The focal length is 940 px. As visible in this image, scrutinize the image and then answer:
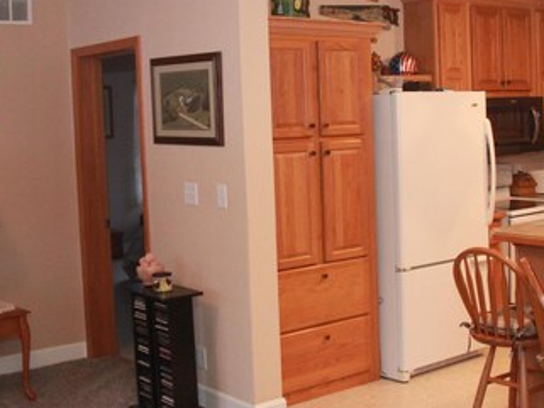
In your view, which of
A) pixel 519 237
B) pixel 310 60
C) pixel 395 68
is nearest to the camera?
pixel 519 237

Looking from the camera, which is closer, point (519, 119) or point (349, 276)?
point (349, 276)

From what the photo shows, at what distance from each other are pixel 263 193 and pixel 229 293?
0.55 metres

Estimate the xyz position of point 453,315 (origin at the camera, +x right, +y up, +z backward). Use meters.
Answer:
(1.08, -0.66, -5.54)

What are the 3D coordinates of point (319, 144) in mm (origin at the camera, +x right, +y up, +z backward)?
(259, 323, -5093)

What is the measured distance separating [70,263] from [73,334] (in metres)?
0.47

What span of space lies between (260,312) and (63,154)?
2.03 meters

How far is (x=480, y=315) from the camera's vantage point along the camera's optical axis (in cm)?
384

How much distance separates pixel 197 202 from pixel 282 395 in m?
1.10

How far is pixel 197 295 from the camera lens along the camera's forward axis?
189 inches

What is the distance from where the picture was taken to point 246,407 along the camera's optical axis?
4.69 meters

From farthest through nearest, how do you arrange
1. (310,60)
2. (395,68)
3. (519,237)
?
(395,68)
(310,60)
(519,237)

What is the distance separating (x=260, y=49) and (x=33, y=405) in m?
2.30

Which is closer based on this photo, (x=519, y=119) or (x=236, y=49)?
(x=236, y=49)

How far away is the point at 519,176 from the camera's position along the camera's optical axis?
23.5 ft

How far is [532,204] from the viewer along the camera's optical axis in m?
6.60

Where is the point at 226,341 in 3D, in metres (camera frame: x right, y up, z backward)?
(-0.23, -0.71, -4.82)

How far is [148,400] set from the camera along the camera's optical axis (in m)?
4.89

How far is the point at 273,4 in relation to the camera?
5027 mm

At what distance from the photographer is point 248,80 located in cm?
455

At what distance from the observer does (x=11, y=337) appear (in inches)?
208

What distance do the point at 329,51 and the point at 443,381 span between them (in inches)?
77.4

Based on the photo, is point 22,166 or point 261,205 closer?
point 261,205
